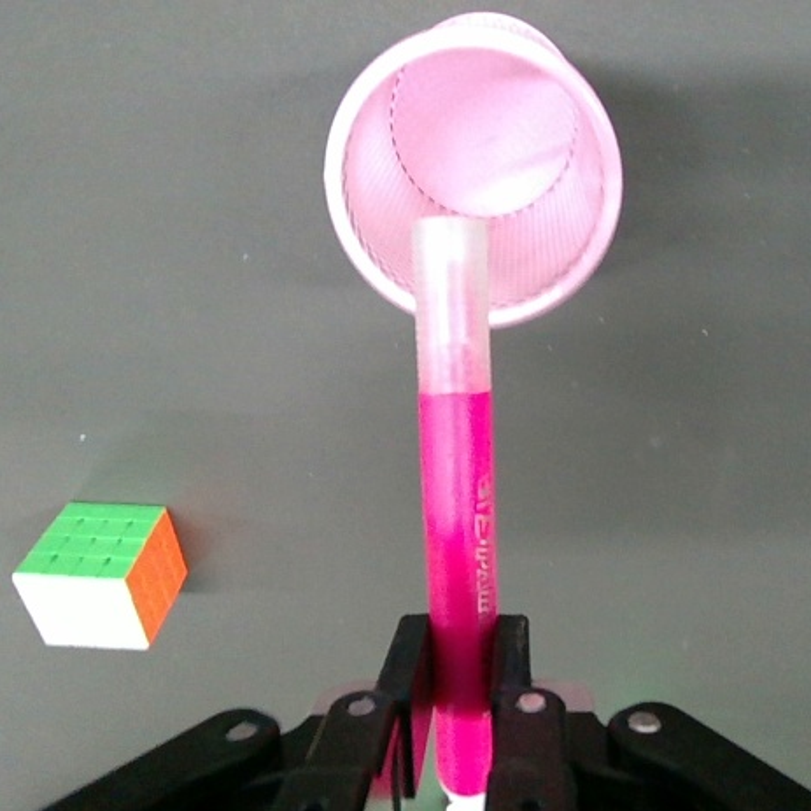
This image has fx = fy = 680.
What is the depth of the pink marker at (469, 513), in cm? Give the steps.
Physical size ≈ 1.5 cm
Endpoints: (425, 515), (495, 513)
Apparent size = √((495 − 425)² + (515 − 513)²) = 70 px
Depth = focal length × physical size ÷ apparent size = 680 × 1.5 ÷ 70 = 14.6 cm
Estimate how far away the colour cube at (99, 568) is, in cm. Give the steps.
Physical size ≈ 8.4 cm
Endpoints: (96, 649), (102, 504)
Apparent size = √((102 − 96)² + (649 − 504)²) = 145 px
Depth = focal length × physical size ÷ apparent size = 680 × 8.4 ÷ 145 = 39.4 cm
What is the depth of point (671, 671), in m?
0.499
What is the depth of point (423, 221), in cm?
13.7
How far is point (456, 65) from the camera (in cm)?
25.7
